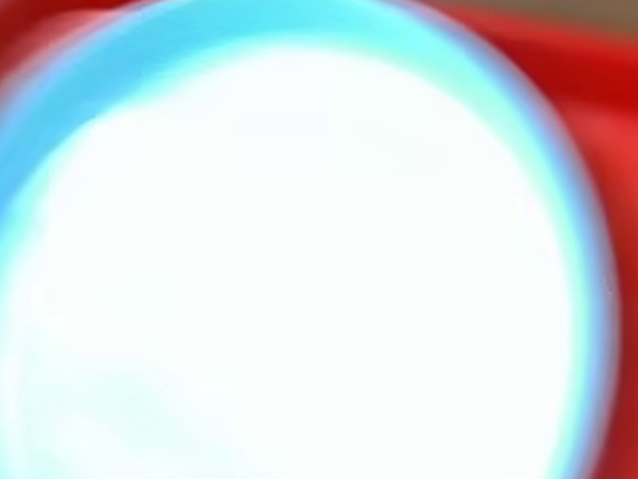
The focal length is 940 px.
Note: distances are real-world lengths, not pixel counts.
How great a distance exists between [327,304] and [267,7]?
3.28 inches

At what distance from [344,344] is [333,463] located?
0.095 ft

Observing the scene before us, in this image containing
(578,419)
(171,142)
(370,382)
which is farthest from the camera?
(171,142)

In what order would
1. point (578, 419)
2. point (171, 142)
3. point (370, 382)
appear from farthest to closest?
point (171, 142) > point (370, 382) > point (578, 419)

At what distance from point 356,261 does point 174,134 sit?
0.068 meters

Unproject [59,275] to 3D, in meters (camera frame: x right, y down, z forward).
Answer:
(-0.072, 0.010, 0.271)

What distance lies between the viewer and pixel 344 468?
228 mm

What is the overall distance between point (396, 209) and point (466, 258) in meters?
0.023

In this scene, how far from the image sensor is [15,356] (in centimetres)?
26.8

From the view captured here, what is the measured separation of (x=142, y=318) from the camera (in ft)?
0.849

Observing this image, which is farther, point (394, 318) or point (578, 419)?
point (394, 318)

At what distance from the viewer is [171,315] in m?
0.256

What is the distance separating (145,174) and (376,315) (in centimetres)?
8.1

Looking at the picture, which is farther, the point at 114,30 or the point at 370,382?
the point at 114,30

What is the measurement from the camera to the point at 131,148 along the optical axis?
273 mm

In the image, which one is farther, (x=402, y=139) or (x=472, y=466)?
(x=402, y=139)

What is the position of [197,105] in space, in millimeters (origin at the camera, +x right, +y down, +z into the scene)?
(-34, -38, 269)

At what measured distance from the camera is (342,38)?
0.826ft

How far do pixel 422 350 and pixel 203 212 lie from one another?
0.242 ft

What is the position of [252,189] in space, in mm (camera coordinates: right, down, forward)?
(-17, -14, 257)

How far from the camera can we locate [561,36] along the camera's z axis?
8.98 inches

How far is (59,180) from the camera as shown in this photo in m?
0.277

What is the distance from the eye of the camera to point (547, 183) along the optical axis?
8.84 inches
